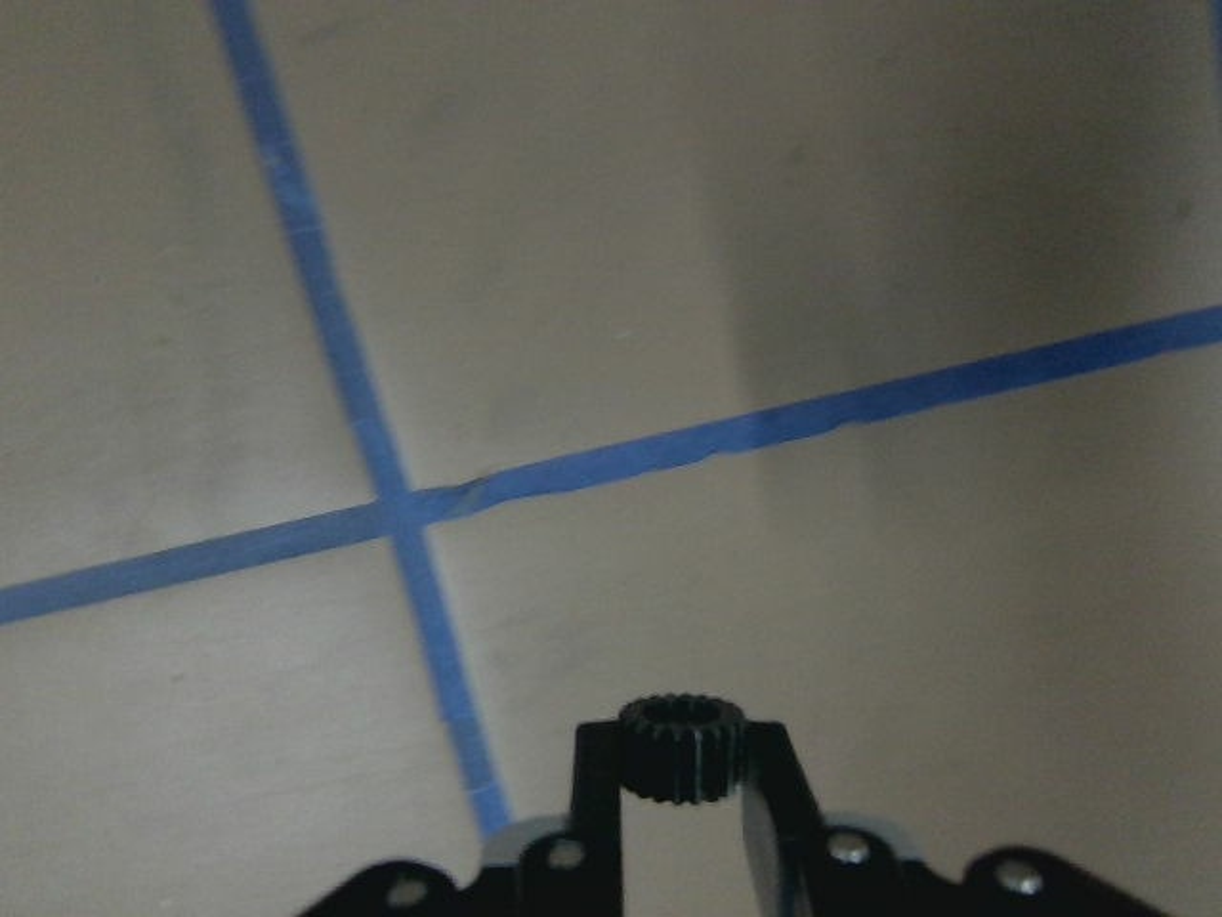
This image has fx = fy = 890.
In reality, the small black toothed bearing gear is 2.0 cm wide.
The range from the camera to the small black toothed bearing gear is 14.7 cm.
